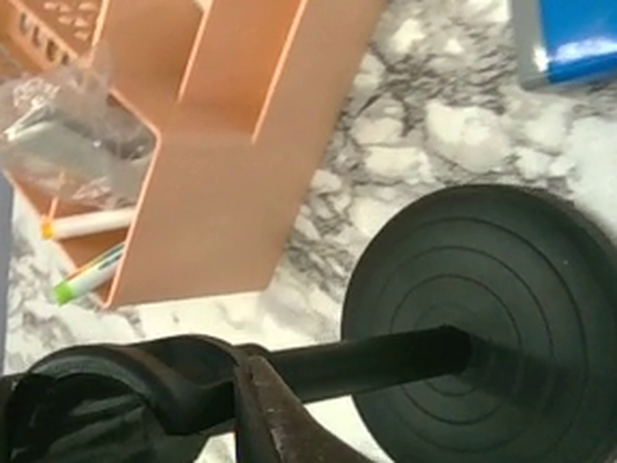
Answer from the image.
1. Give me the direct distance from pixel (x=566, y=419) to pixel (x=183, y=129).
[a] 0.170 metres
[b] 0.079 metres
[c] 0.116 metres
a
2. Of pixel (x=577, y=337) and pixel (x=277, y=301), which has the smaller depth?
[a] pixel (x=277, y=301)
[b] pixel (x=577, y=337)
b
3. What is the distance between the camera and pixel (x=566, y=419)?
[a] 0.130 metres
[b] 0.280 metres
b
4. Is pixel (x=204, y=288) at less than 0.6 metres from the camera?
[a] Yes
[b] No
a
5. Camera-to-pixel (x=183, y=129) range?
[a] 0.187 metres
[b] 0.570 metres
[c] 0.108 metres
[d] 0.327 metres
d
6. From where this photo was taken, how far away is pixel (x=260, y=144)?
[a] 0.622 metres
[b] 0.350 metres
b
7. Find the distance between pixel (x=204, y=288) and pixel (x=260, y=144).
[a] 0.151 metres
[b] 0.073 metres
b
